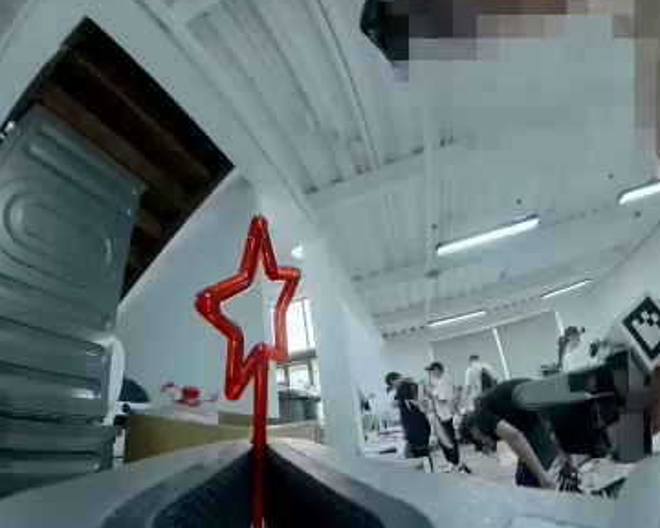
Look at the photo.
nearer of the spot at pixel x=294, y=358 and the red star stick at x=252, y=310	red star stick at x=252, y=310
